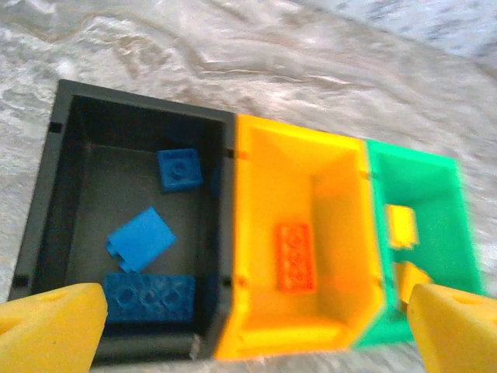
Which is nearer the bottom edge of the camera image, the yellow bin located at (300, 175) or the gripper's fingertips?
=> the gripper's fingertips
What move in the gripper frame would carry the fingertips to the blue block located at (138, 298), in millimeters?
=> left 85 millimeters, down 97 millimeters and forward 94 millimeters
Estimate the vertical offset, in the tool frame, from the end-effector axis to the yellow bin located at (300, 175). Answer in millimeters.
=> down 57 millimeters
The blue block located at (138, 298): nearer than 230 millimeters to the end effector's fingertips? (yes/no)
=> yes
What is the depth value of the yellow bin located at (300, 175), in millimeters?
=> about 324 millimeters
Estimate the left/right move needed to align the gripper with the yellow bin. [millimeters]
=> right 48 millimeters
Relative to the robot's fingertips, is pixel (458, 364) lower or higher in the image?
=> lower
